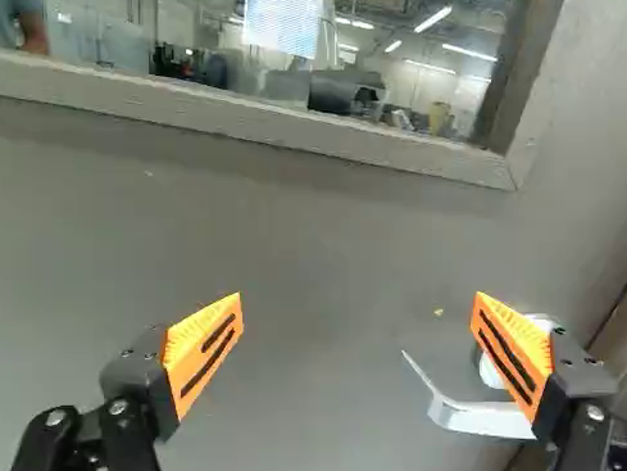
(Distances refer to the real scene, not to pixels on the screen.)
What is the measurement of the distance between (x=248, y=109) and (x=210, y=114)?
21mm

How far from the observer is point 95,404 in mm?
283

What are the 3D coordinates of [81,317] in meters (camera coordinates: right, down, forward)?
(-0.169, 0.060, 0.245)

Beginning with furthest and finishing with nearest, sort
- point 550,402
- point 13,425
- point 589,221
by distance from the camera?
point 13,425 > point 589,221 > point 550,402

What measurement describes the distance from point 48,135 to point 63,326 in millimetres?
141

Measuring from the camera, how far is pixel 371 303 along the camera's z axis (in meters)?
0.235

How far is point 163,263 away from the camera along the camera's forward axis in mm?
225

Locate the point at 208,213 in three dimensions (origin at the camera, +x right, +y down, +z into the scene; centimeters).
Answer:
(-6.8, -1.4, 21.0)

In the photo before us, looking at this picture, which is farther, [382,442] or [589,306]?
[382,442]

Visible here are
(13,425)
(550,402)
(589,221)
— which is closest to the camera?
(550,402)

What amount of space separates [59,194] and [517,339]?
0.269 meters

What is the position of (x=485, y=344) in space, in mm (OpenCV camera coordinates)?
(94, 60, 158)

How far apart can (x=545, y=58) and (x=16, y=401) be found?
0.467 m

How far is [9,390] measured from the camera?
0.278m

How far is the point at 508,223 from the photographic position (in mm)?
205

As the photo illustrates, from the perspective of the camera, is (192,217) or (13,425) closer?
(192,217)

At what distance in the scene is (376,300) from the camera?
234 millimetres

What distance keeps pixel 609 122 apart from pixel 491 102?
7.9cm

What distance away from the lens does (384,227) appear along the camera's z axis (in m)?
0.210

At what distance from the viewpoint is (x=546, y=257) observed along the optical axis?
0.213m

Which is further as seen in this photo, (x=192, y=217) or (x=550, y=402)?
(x=192, y=217)

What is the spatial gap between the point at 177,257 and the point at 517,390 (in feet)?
0.700

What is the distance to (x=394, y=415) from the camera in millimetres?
285
